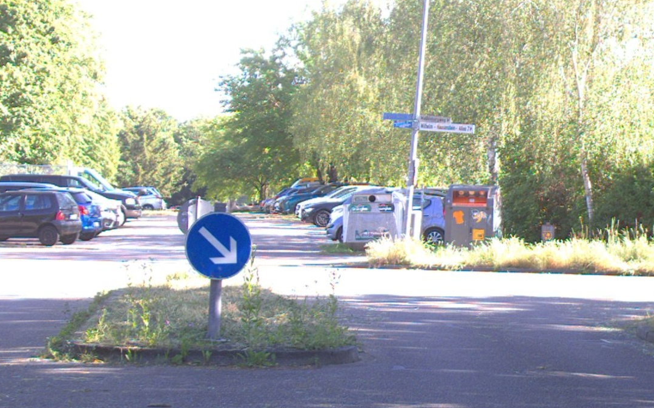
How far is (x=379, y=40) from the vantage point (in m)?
75.8

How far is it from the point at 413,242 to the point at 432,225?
31.0 inches

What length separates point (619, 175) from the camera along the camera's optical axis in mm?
52816

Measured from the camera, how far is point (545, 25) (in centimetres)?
5038

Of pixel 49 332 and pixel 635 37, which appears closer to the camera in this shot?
pixel 49 332

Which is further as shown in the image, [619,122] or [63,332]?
[619,122]

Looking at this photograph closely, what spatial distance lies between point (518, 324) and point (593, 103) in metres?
27.2

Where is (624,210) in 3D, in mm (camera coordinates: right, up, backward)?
(7404, -146, -51487)

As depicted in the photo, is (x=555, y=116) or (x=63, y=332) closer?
(x=63, y=332)

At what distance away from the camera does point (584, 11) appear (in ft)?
165

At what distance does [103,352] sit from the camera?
59.1ft

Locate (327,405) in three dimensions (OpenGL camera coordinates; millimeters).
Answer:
(0, -1419, -14719)

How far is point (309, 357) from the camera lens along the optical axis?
704 inches

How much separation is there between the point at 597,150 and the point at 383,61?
25.5m

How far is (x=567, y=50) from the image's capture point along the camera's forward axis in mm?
50887

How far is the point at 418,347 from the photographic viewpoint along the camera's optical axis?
20657mm

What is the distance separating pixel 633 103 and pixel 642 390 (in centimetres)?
3480

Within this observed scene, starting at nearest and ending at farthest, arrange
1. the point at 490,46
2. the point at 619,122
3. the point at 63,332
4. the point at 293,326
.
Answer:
the point at 293,326
the point at 63,332
the point at 619,122
the point at 490,46

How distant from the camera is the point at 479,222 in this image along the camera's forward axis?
50891 millimetres

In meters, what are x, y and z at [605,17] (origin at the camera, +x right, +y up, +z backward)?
(6.83, 4.54, -50.65)

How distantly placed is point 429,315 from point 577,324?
1.91 m

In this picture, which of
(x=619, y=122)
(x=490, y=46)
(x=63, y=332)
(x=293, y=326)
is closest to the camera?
(x=293, y=326)

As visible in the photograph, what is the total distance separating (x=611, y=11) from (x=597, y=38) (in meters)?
1.45
